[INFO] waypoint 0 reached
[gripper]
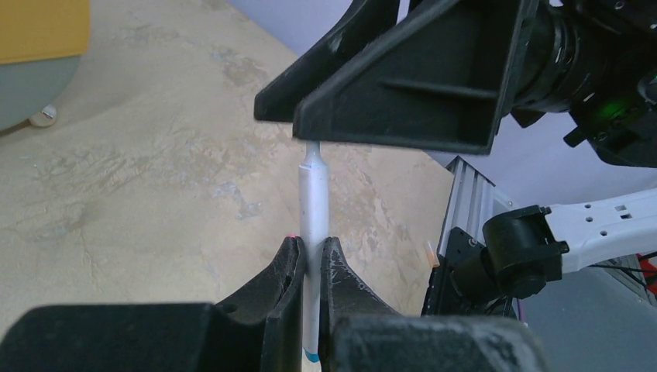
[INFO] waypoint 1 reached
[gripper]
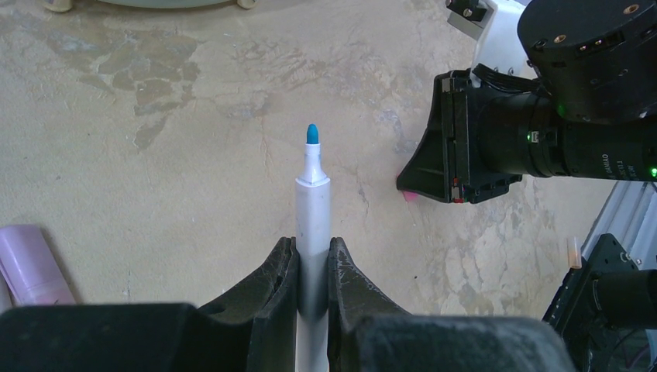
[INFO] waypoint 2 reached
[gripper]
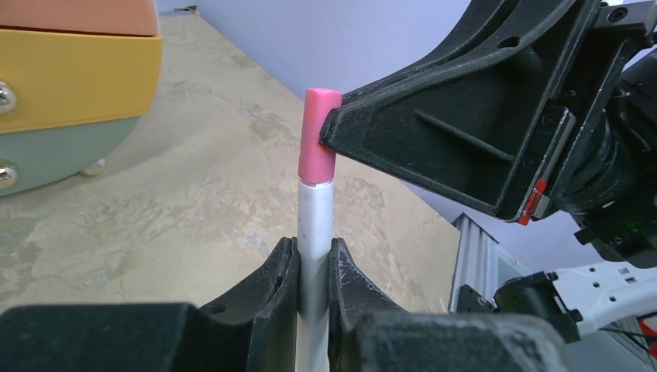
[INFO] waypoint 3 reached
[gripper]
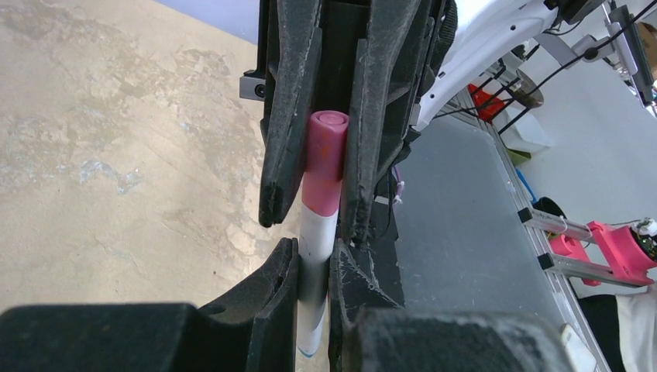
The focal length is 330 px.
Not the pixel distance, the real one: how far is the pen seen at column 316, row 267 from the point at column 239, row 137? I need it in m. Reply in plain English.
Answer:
The pen seen at column 316, row 267 and the point at column 239, row 137 sit about 0.404 meters from each other.
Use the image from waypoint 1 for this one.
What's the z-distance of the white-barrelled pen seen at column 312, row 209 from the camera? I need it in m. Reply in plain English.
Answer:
Along the camera's viewing axis, the white-barrelled pen seen at column 312, row 209 is 0.115 meters out.
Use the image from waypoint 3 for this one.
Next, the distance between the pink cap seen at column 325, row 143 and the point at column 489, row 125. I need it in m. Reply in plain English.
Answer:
The distance of the pink cap seen at column 325, row 143 from the point at column 489, row 125 is about 1.035 meters.
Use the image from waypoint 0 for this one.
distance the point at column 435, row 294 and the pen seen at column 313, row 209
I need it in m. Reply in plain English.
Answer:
The distance separating the point at column 435, row 294 and the pen seen at column 313, row 209 is roughly 0.360 meters.
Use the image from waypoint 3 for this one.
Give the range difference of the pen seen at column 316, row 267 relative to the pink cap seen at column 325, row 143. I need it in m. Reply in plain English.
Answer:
Relative to the pink cap seen at column 325, row 143, the pen seen at column 316, row 267 is further back by 0.025 meters.
